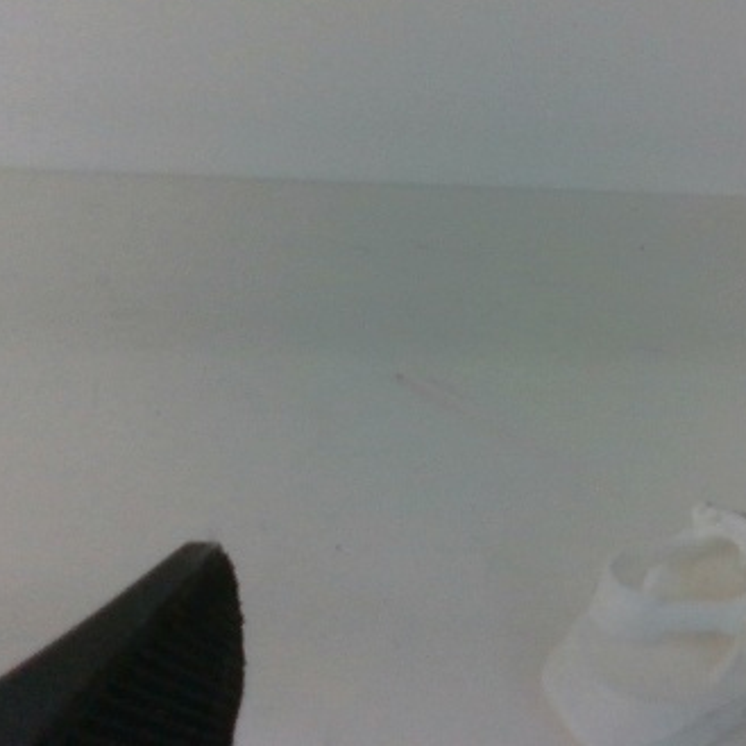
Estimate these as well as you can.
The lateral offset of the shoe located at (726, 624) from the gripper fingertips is 2.3 inches right.
